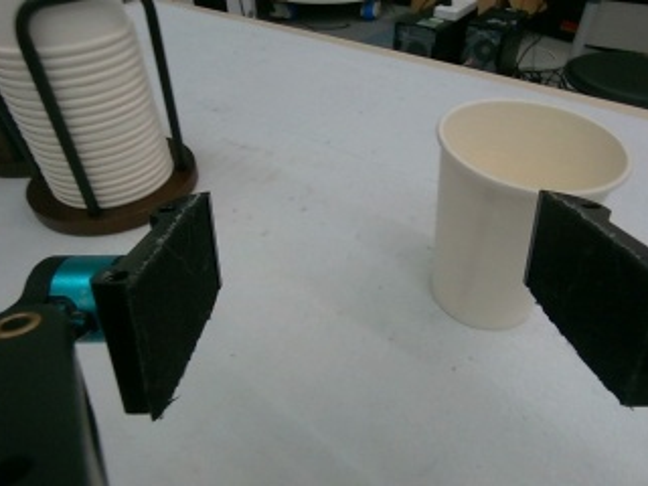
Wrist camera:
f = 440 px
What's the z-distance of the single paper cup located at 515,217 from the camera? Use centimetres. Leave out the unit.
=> 16.2
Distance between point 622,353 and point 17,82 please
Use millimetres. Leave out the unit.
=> 267
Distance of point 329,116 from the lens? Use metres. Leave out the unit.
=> 0.383
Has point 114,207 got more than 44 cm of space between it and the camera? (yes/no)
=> No.
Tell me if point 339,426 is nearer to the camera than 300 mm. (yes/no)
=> Yes.
